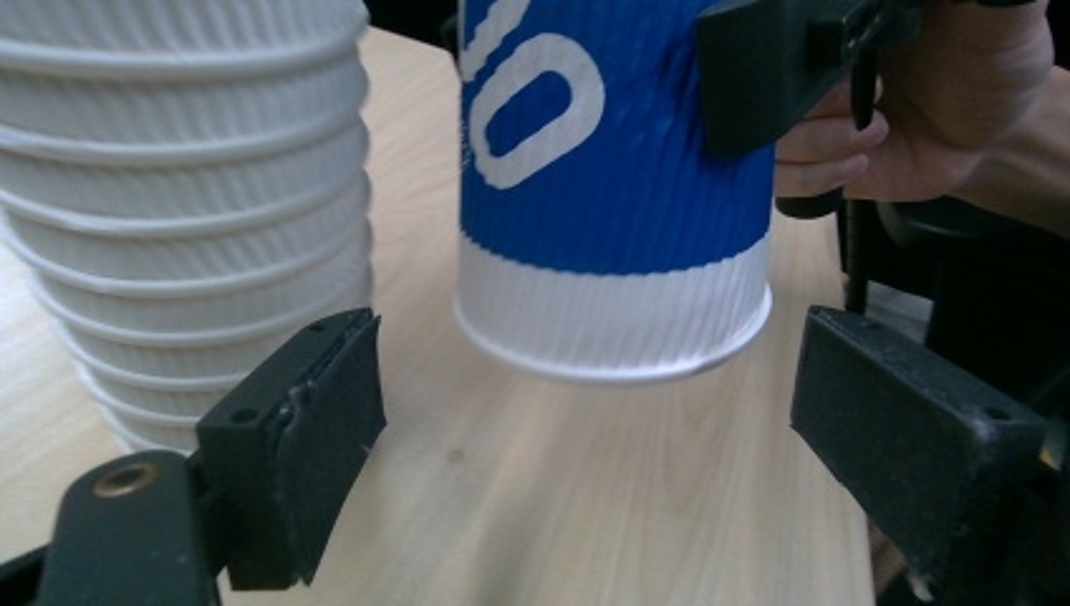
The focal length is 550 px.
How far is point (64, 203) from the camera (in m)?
0.098
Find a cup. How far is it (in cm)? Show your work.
Pixel: (614, 286)
Edges: (462, 188), (770, 193)
Size in the image = √((770 - 462)² + (193 - 188)²) = 308 px
Actual size ≈ 6.0 cm
Distance = focal length × actual size / size in the image = 550 × 6.0 / 308 = 10.7 cm
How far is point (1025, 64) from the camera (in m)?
0.155
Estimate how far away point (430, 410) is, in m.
0.212
